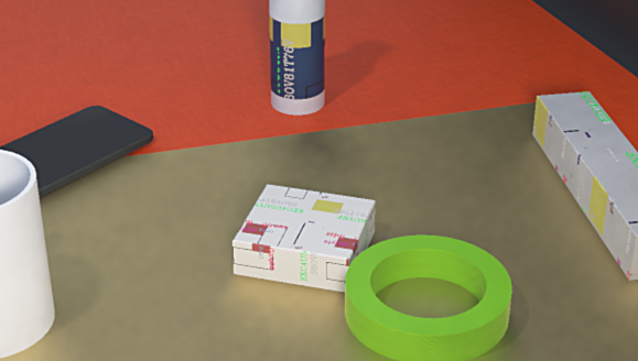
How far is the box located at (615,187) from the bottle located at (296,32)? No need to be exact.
30 cm.
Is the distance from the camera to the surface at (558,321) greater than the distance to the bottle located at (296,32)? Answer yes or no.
No.
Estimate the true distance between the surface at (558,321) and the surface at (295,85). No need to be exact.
34 cm.
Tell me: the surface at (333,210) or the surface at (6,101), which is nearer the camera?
The surface at (333,210).
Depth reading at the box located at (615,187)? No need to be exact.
85 cm.
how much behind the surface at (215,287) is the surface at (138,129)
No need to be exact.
17 cm.
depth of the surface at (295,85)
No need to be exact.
101 cm.
